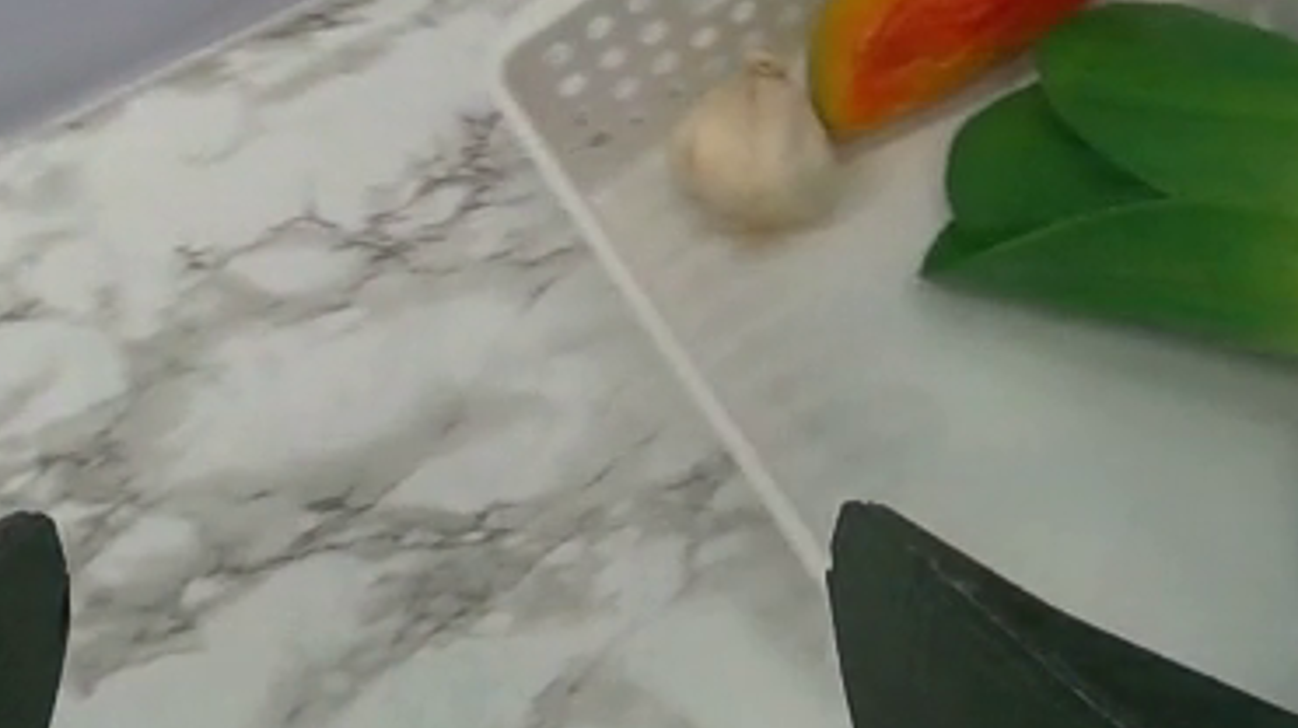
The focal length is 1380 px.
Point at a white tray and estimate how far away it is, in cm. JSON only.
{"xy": [1156, 484], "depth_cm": 37.9}
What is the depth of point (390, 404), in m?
0.465
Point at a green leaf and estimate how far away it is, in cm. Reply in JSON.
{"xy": [1023, 176], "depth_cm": 38.8}
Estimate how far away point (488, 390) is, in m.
0.455
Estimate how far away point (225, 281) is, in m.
0.504
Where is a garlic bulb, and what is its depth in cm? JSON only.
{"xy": [750, 152], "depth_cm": 41.3}
